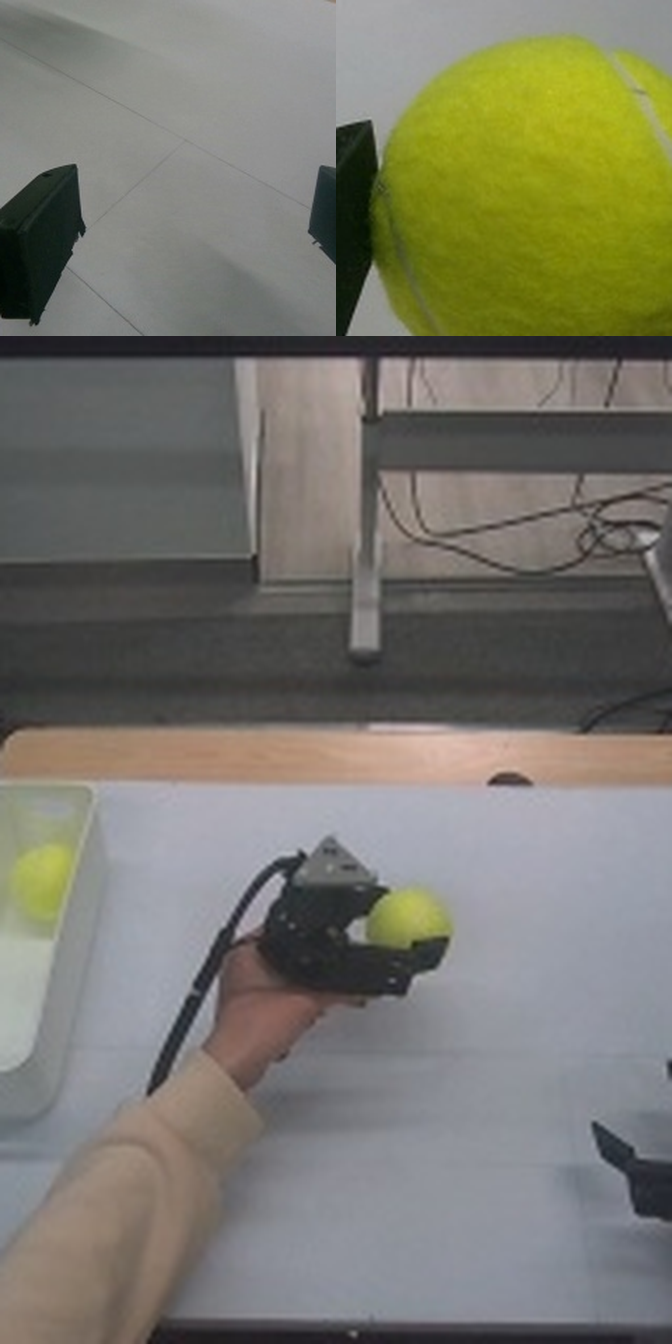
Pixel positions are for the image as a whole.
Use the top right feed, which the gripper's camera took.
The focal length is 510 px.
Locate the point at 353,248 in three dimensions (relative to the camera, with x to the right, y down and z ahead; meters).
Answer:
(-0.028, 0.015, 0.093)

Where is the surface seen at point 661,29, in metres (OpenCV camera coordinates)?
(0.102, -0.089, 0.333)

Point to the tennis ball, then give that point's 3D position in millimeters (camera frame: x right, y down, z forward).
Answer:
(555, 212), at (8, 7, 78)

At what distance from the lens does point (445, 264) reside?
84 mm

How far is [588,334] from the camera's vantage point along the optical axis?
0.079m

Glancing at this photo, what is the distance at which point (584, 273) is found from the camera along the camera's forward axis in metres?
0.078

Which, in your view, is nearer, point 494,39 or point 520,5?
point 494,39

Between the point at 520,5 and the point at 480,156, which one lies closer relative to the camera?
the point at 480,156

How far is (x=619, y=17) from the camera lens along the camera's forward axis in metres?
0.332

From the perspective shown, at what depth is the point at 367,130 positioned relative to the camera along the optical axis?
105 millimetres

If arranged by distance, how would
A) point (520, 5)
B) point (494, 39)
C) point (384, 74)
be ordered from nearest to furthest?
point (384, 74)
point (494, 39)
point (520, 5)

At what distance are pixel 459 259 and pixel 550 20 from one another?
0.845 ft

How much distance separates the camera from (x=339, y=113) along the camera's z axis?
236 mm

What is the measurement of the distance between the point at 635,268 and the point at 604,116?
25 mm

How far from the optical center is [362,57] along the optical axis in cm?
26.3

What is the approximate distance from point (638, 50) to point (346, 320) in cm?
26.7

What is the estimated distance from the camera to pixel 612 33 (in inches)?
12.53

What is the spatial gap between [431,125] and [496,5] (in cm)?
24.3
